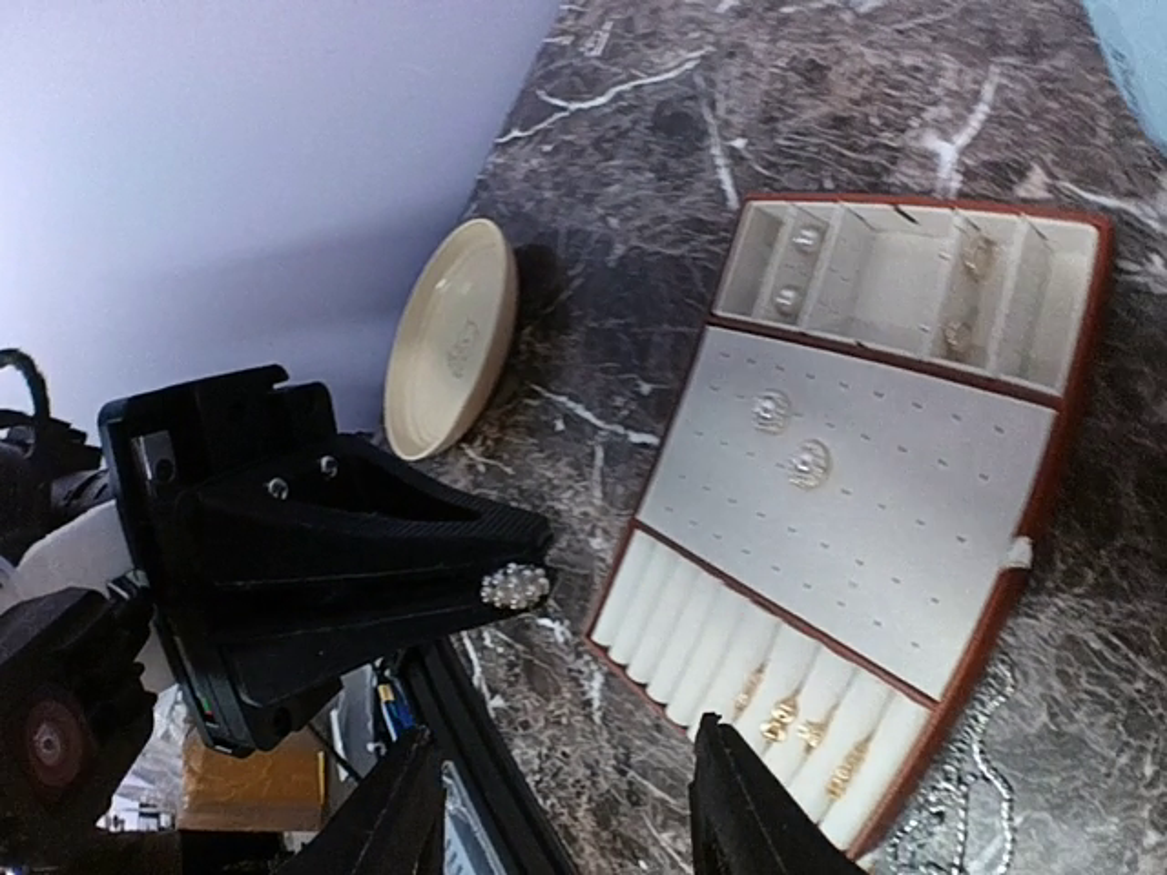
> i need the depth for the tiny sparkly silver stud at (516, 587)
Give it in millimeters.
126
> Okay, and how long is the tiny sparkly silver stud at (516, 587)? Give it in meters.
0.014
